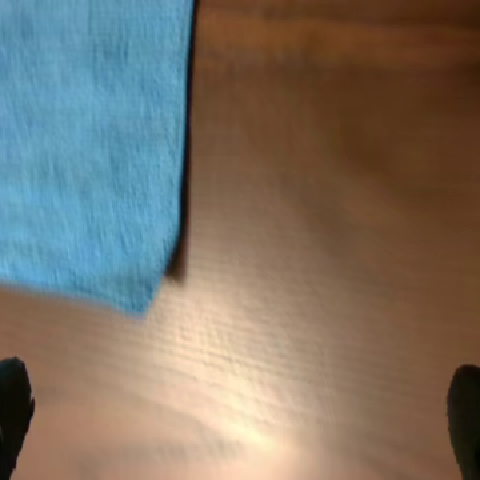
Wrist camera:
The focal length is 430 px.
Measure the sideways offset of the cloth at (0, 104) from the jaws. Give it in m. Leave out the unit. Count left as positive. 0.127
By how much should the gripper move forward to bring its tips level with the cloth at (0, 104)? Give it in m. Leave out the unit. 0.167
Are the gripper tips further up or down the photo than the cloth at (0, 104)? down
